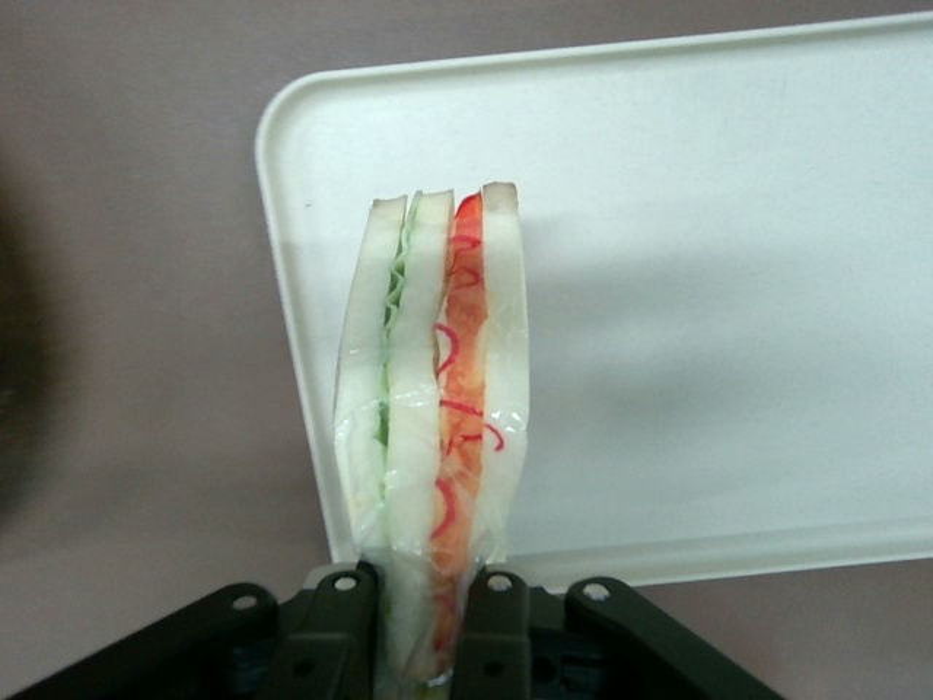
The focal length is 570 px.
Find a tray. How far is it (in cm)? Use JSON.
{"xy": [723, 188], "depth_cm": 25.9}
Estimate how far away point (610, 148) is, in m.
0.25
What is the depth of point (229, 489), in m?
0.30
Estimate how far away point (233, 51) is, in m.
0.24
